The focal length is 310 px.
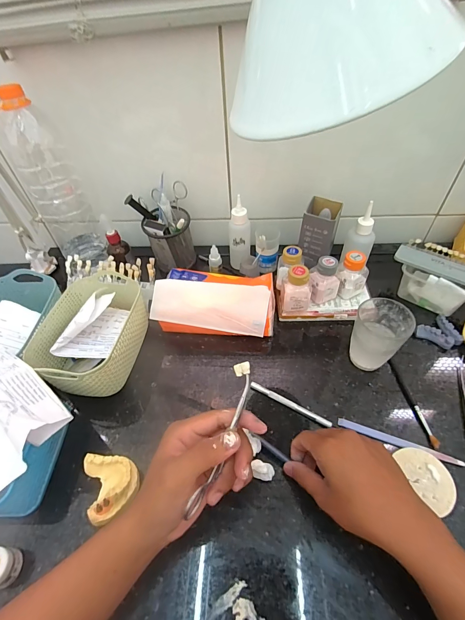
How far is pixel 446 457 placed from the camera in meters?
0.360

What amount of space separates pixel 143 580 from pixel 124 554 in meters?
0.089

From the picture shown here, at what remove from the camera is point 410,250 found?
0.500 meters

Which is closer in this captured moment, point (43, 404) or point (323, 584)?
point (323, 584)

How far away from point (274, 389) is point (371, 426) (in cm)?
12.9

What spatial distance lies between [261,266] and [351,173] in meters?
0.276

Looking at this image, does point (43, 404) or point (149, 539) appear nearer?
point (149, 539)

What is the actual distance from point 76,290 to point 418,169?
25.00 inches

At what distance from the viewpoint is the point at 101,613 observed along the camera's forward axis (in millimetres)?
249

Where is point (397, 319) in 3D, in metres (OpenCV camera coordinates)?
(0.218, 0.013, 0.408)

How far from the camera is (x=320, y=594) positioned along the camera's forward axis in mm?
291

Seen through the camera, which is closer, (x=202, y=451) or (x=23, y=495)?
(x=202, y=451)

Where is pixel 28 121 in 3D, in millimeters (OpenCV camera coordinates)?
(-278, -256, 420)

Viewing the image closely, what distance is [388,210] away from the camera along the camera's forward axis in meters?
0.639

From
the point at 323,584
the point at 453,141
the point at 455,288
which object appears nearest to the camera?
the point at 323,584

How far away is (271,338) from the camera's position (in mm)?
483

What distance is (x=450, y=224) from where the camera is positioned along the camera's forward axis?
1.996ft

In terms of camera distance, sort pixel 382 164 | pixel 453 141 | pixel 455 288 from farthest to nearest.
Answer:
pixel 382 164, pixel 453 141, pixel 455 288

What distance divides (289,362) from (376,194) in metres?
0.420

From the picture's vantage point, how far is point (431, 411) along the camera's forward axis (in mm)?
393

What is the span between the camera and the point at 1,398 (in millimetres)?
323

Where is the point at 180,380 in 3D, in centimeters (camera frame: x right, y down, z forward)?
(-7.6, 10.2, 44.7)

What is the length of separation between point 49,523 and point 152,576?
0.130 metres
